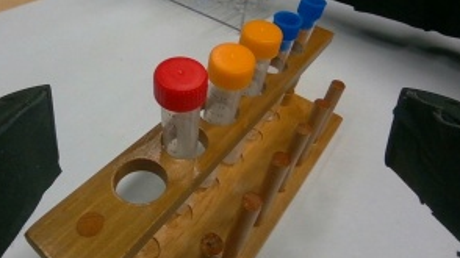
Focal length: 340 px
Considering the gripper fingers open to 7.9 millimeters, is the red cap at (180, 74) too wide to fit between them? yes
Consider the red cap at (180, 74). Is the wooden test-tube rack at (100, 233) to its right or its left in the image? left
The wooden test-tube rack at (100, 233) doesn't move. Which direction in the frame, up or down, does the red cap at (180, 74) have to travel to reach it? down
